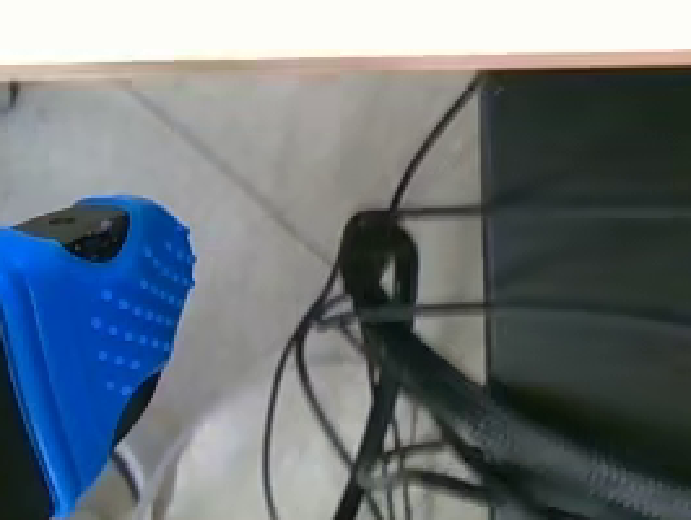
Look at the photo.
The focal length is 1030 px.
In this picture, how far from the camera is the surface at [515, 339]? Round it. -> 0.34 meters.
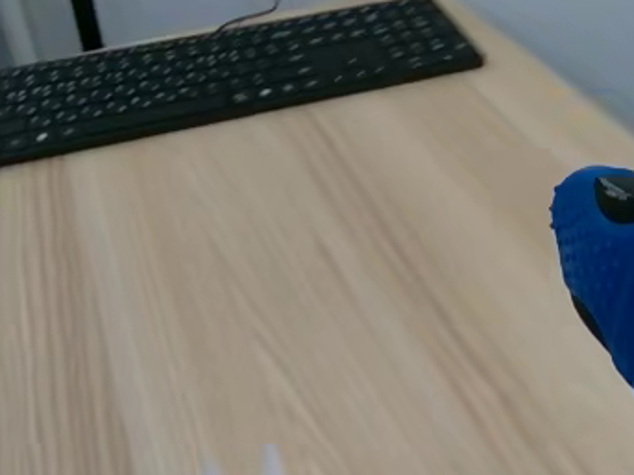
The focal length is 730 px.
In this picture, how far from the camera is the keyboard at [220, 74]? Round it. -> 0.57 meters.
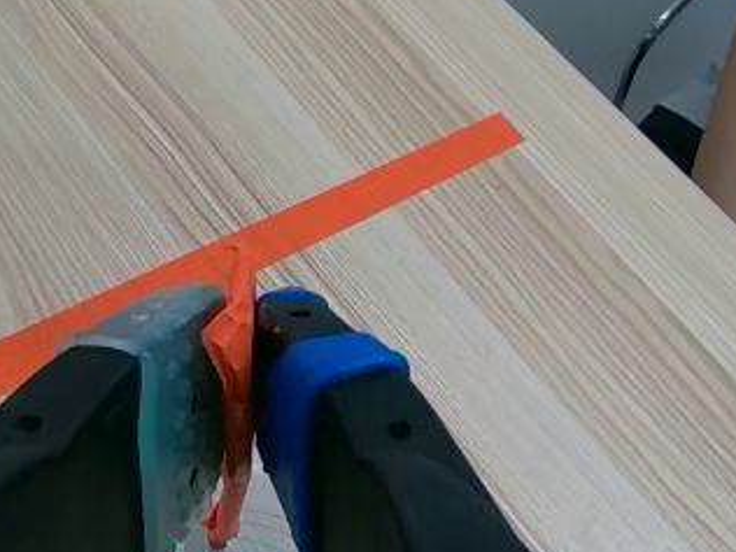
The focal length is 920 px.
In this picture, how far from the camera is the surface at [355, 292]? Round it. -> 0.37 meters.
